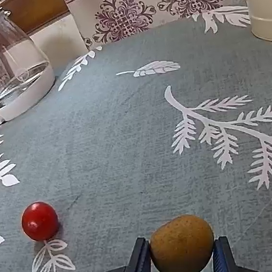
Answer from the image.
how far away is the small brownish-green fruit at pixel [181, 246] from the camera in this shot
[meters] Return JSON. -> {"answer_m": 0.106}
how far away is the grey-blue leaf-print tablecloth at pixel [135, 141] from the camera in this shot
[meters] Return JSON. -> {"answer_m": 0.263}
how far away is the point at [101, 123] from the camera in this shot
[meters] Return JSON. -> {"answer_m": 0.319}
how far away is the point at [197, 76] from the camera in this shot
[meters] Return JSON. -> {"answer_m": 0.310}
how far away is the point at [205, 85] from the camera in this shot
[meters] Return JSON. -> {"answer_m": 0.287}
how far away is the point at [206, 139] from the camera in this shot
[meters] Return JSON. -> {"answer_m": 0.219}
